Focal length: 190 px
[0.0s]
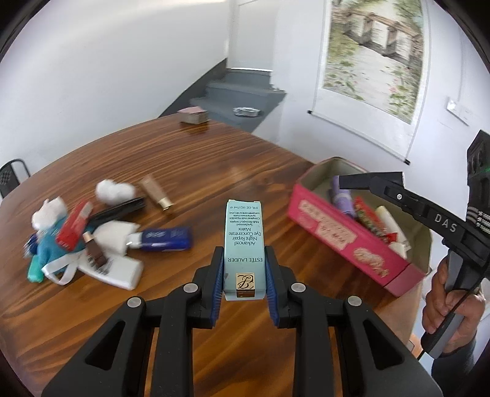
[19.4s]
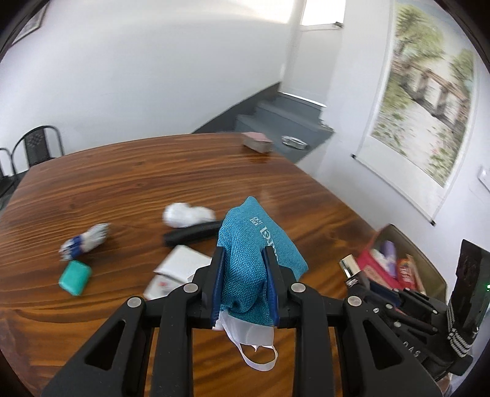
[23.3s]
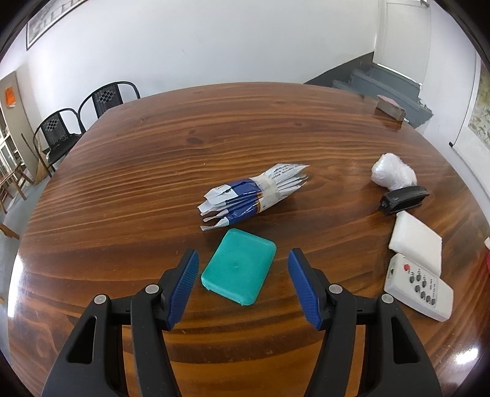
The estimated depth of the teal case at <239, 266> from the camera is 4.8 in.
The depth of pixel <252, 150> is 9.3 in.
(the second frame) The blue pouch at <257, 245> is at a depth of 4.6 in.
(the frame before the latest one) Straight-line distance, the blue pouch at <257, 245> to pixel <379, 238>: 16.3 in.
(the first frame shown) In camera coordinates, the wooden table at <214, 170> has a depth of 15.0 in.
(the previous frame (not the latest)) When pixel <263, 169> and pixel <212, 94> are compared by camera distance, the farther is pixel <212, 94>.
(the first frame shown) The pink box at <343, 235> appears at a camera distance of 8.8 in.
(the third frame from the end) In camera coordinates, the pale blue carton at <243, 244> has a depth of 4.5 in.
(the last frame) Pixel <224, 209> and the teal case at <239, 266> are 1.7 in apart.
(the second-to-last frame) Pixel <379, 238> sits 14.4 in from the camera.
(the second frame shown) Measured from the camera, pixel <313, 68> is 55.5 in away.
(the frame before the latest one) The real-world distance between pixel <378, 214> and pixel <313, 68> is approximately 58.9 in.
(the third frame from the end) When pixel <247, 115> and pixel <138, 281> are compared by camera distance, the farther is pixel <247, 115>.
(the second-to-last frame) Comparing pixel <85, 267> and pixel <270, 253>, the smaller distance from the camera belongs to pixel <270, 253>.
